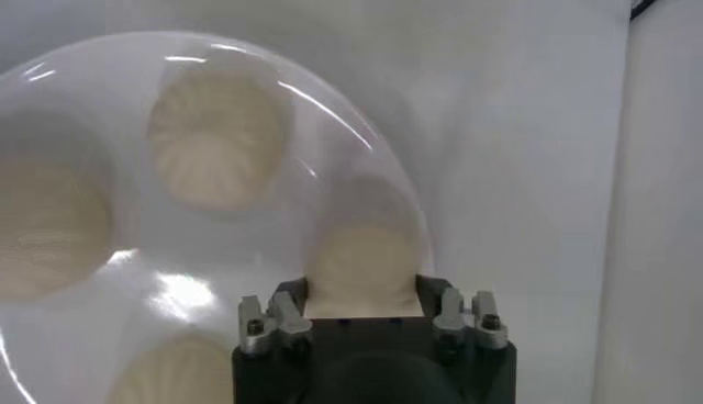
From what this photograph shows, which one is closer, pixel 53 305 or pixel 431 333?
pixel 431 333

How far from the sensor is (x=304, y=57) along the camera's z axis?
26.5 cm

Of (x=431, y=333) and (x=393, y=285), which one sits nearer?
(x=431, y=333)

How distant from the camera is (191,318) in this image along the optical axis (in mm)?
263

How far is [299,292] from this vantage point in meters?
0.210

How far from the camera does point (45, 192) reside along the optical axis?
0.779 feet

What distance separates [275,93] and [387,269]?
0.147 meters

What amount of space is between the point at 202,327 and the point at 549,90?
0.335 meters

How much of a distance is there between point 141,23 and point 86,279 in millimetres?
179

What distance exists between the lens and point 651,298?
0.280m

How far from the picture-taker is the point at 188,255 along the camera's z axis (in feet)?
0.867

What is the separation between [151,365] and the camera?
0.836ft

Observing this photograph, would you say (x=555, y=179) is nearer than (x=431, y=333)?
No

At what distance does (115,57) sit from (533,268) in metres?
0.338

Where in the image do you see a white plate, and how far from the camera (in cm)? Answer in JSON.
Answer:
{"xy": [363, 143], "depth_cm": 27.0}

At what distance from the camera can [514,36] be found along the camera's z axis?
30.0 centimetres

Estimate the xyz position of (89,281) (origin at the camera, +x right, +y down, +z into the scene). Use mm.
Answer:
(-188, 53, 256)

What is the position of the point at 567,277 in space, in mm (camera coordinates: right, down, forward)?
(183, 61, 312)
